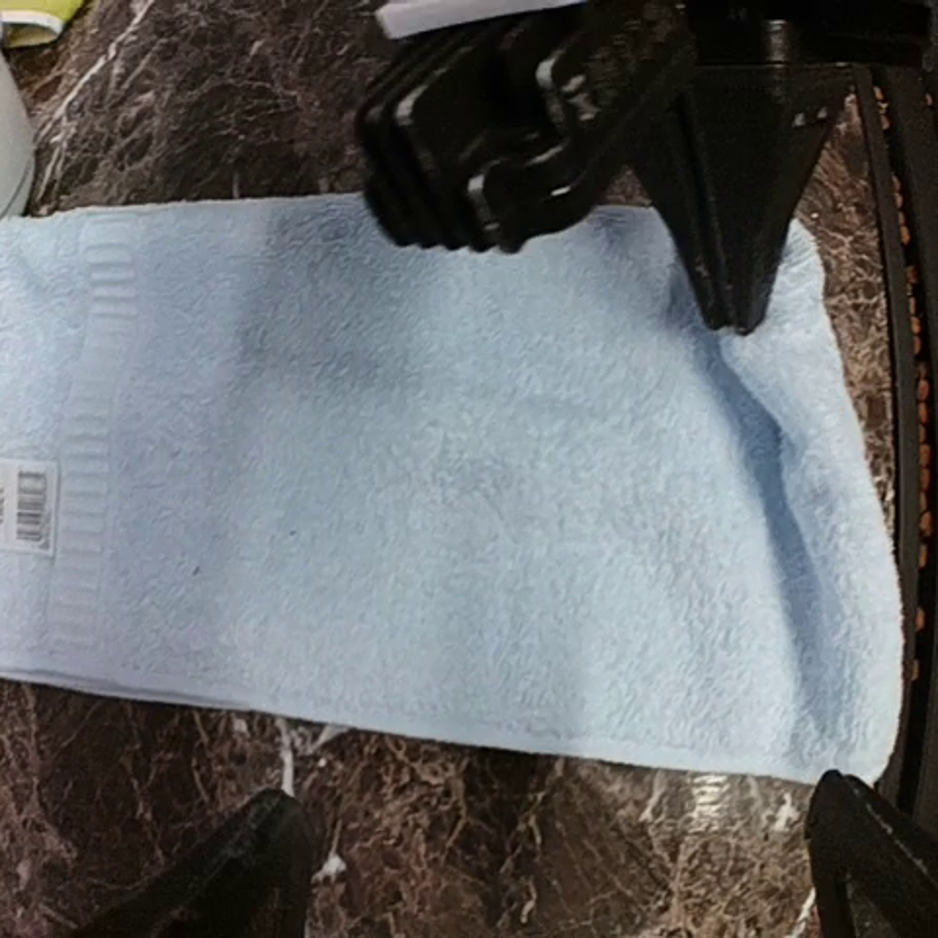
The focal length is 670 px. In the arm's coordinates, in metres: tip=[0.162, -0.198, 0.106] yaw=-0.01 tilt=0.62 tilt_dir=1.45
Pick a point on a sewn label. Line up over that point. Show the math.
Sewn label: pixel (8, 493)
Spot straight below the gripper: (538, 731)
Offset right in the picture: about -0.173 m
Offset up in the picture: about 0.064 m
Picture right, in the arm's axes = (cos(yaw), sin(yaw)) = (cos(-0.01), sin(-0.01)) = (1.000, -0.010)
Picture up, in the arm's axes = (-sin(yaw), cos(yaw)) = (0.010, 1.000)
Move = offset right * picture right + offset up * picture up = -0.173 * (1.000, -0.010) + 0.064 * (0.010, 1.000) = (-0.172, 0.066) m
Goal = tip + move = (0.162, -0.198) + (-0.172, 0.066) = (-0.010, -0.132) m
Distance to move = sqrt((-0.172)^2 + 0.066^2) = 0.184 m
Already lined up (within 0.02 m)? 0.184 >= 0.02, so no
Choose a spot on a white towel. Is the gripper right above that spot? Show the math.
White towel: pixel (473, 499)
Spot straight below the gripper: (538, 731)
Offset right in the picture: about -0.017 m
Offset up in the picture: about 0.064 m
Picture right, in the arm's axes = (cos(yaw), sin(yaw)) = (cos(-0.01), sin(-0.01)) = (1.000, -0.010)
Picture up, in the arm's axes = (-sin(yaw), cos(yaw)) = (0.010, 1.000)
Move = offset right * picture right + offset up * picture up = -0.017 * (1.000, -0.010) + 0.064 * (0.010, 1.000) = (-0.016, 0.064) m
Goal = tip + move = (0.162, -0.198) + (-0.016, 0.064) = (0.146, -0.134) m
Distance to move = sqrt((-0.016)^2 + 0.064^2) = 0.066 m
Lined up (within 0.02 m)? 0.066 >= 0.02, so no
